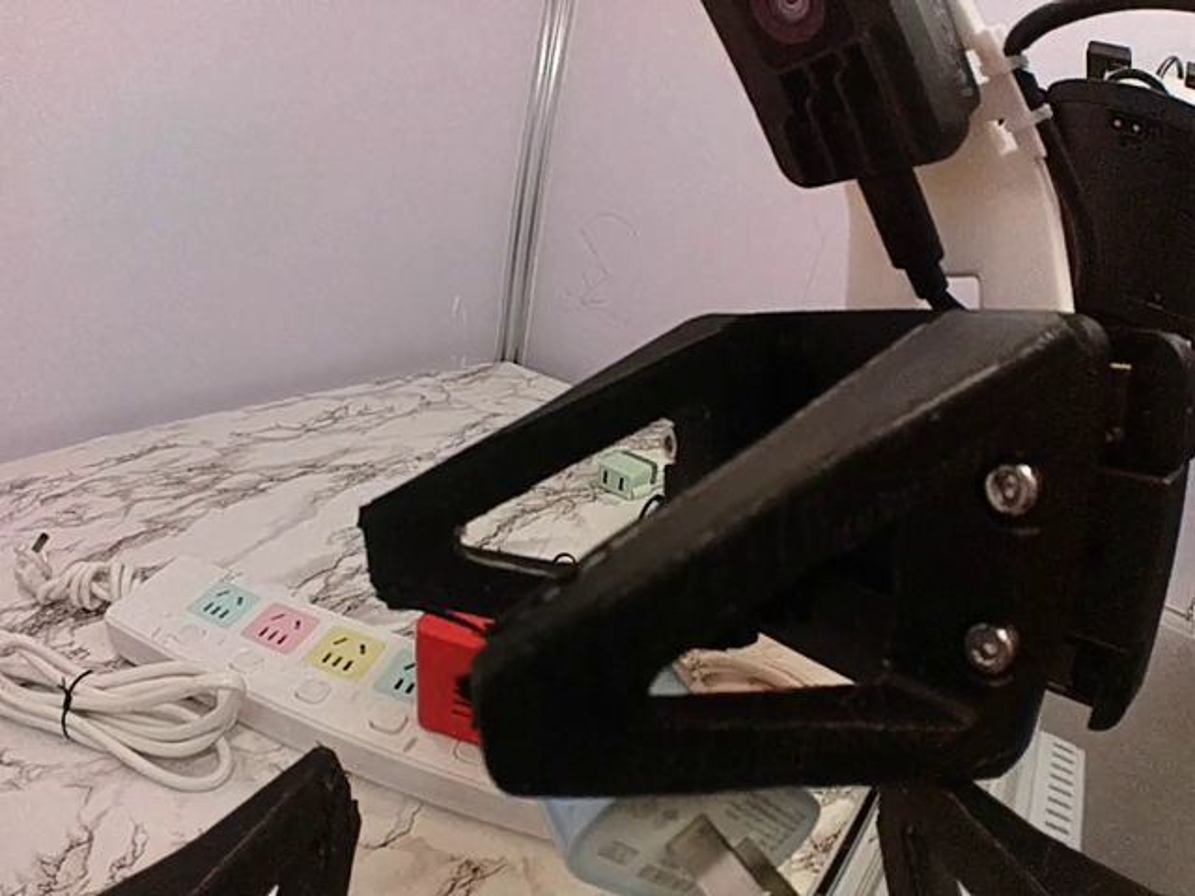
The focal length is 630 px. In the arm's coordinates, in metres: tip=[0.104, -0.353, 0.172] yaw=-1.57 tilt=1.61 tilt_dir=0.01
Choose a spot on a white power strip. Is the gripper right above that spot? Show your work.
White power strip: pixel (329, 680)
Going straight down, the gripper lands: below the image
Error right in the image ≈ -0.116 m
Error up in the image ≈ 0.145 m
Image right, in the arm's axes = (cos(yaw), sin(yaw)) = (cos(-1.57), sin(-1.57)) = (0.001, -1.000)
Image up, in the arm's axes = (-sin(yaw), cos(yaw)) = (1.000, 0.001)
Move = error right × image right + error up × image up = -0.116 × (0.001, -1.000) + 0.145 × (1.000, 0.001) = (0.145, 0.116) m
New position = tip + move = (0.104, -0.353) + (0.145, 0.116) = (0.249, -0.237) m
Length of the move = √(0.145² + 0.116²) = 0.186 m
Lined up (within 0.02 m)? 0.186 ≥ 0.02, so no
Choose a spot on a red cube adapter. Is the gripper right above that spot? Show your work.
Red cube adapter: pixel (445, 644)
Going straight down, the gripper lands: below the image
Error right in the image ≈ -0.053 m
Error up in the image ≈ 0.124 m
Image right, in the arm's axes = (cos(yaw), sin(yaw)) = (cos(-1.57), sin(-1.57)) = (0.001, -1.000)
Image up, in the arm's axes = (-sin(yaw), cos(yaw)) = (1.000, 0.001)
Move = error right × image right + error up × image up = -0.053 × (0.001, -1.000) + 0.124 × (1.000, 0.001) = (0.124, 0.053) m
New position = tip + move = (0.104, -0.353) + (0.124, 0.053) = (0.228, -0.300) m
Length of the move = √(0.124² + 0.053²) = 0.135 m
Lined up (within 0.02 m)? 0.135 ≥ 0.02, so no
